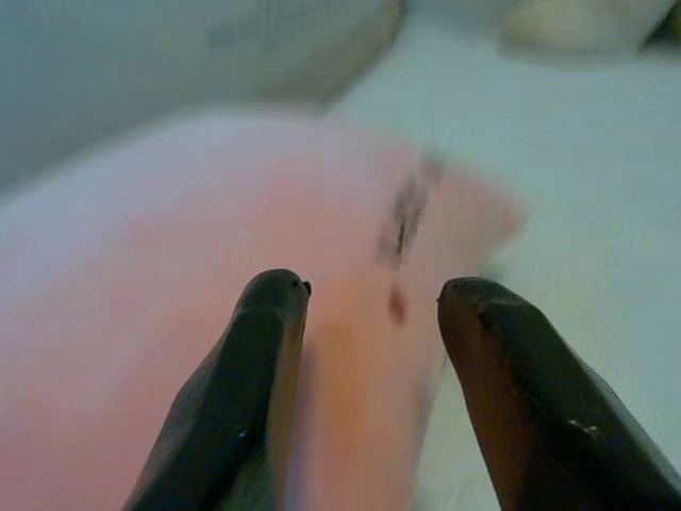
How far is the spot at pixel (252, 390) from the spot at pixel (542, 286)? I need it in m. 0.300
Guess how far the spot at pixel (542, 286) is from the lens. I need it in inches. 12.4
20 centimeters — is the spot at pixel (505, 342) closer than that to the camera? yep
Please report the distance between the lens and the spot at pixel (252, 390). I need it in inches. 2.4
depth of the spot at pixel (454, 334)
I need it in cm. 9.3
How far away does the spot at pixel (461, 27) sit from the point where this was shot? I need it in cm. 85.6
